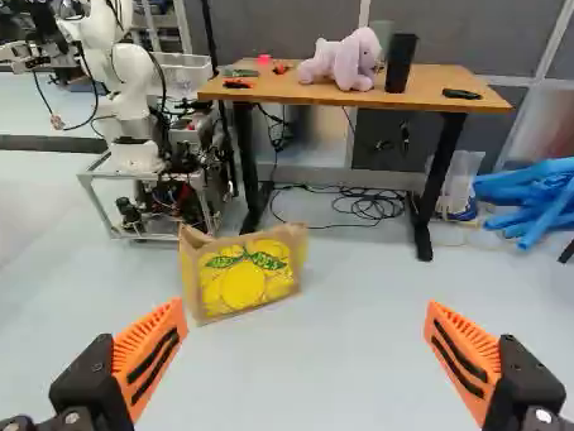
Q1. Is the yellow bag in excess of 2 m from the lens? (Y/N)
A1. N

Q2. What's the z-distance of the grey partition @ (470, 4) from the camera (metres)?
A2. 1.33

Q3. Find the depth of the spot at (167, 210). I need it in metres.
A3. 1.51

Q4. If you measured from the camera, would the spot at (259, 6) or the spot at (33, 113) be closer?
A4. spot at (259, 6)

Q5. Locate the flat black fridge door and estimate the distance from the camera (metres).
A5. flat black fridge door not found

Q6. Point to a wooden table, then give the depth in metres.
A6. (433, 101), 1.03 m

